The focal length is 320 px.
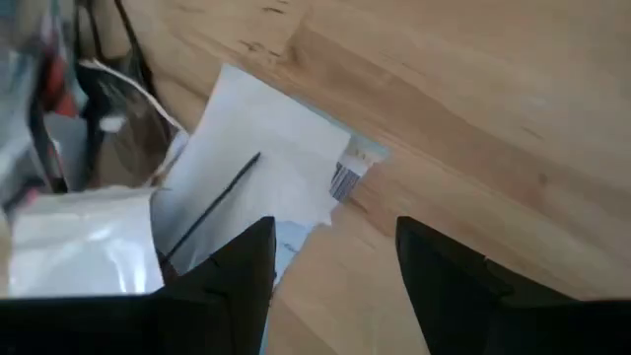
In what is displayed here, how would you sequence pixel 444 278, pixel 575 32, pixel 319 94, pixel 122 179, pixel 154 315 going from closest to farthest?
pixel 154 315 < pixel 444 278 < pixel 575 32 < pixel 319 94 < pixel 122 179

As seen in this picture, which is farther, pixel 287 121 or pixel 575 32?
pixel 287 121

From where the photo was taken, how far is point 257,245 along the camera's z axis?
0.08m

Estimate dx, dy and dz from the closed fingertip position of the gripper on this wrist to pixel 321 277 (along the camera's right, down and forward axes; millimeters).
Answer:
(-8, 24, 25)

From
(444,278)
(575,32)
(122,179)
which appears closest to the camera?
(444,278)

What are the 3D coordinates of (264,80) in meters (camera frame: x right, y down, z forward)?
(-0.027, -0.051, 0.168)

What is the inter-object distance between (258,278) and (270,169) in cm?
8.5

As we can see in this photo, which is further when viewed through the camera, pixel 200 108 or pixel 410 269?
pixel 200 108

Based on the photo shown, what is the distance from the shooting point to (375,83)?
13.9 cm

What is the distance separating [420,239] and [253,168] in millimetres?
96

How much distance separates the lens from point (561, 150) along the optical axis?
104 millimetres

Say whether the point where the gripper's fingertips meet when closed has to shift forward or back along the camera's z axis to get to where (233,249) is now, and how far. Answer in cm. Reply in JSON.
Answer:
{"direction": "back", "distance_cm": 3.3}

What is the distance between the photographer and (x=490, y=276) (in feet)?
0.21

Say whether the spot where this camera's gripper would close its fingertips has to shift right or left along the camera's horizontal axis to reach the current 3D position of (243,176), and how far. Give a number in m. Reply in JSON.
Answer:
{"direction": "left", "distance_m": 0.047}

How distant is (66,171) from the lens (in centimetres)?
20.8

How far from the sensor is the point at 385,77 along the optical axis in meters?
0.14

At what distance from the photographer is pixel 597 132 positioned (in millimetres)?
101

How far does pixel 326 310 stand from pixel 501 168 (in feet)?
0.28

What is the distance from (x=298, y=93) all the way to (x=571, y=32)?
10.8cm

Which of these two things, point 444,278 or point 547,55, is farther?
point 547,55

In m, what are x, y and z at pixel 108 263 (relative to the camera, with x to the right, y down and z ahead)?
(-0.101, 0.043, 0.155)

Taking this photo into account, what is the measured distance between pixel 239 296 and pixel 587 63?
0.424 feet

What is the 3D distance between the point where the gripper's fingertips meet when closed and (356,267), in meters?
0.03

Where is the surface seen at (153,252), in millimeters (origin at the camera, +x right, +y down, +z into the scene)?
(-74, 35, 145)

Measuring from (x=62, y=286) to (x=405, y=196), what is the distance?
0.585ft

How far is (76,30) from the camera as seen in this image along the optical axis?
0.25 meters

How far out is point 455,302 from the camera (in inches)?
2.89
